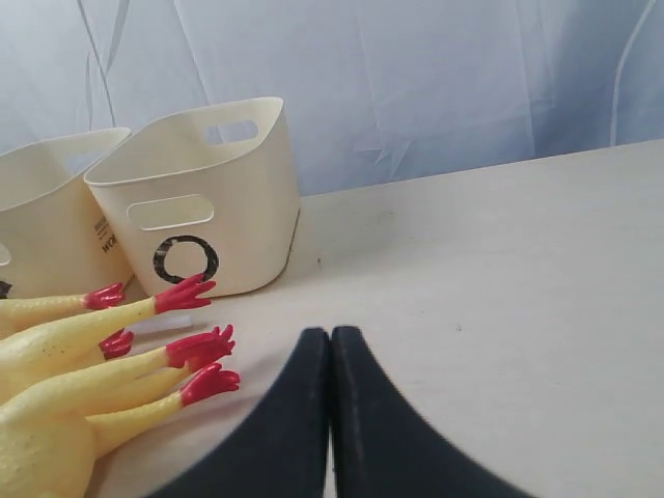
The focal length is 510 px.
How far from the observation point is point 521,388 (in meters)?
0.35

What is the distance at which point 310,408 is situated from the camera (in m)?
0.08

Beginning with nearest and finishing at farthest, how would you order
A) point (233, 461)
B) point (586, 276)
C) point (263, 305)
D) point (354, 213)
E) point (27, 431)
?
point (233, 461) < point (27, 431) < point (586, 276) < point (263, 305) < point (354, 213)

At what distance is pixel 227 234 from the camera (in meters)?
0.48

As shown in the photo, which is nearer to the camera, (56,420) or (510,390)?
(56,420)

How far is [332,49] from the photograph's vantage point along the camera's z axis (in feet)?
2.42

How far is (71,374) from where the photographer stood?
324 millimetres

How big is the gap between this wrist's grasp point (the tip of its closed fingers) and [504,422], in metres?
0.25

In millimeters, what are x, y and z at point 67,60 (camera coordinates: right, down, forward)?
(-399, -254, 786)

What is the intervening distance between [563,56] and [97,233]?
631 mm

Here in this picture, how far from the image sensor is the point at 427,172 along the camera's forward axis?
81.9 cm

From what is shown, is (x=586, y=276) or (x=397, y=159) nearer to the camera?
(x=586, y=276)

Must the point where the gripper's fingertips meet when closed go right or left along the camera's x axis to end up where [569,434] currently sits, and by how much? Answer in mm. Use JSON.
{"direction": "right", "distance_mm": 144}

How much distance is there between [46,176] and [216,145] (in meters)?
0.23

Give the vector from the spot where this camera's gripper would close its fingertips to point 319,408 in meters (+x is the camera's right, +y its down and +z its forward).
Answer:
(-0.001, -0.003, -0.038)

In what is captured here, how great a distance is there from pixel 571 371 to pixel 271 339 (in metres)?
0.23

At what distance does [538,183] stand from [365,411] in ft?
1.88

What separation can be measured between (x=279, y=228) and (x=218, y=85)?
352 millimetres

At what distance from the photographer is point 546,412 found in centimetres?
32.7

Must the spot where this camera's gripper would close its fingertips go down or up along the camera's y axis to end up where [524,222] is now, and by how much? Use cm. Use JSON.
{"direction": "up", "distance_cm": 3.7}

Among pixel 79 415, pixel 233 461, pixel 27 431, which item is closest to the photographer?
pixel 233 461

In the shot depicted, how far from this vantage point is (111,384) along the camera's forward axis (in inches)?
13.23

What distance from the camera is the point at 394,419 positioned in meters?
0.08

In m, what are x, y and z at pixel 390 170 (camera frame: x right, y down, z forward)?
(0.098, -0.092, 0.825)

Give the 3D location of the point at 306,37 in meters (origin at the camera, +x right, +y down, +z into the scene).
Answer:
(-0.033, -0.271, 0.733)

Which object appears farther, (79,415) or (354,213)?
(354,213)

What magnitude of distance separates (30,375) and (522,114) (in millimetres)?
683
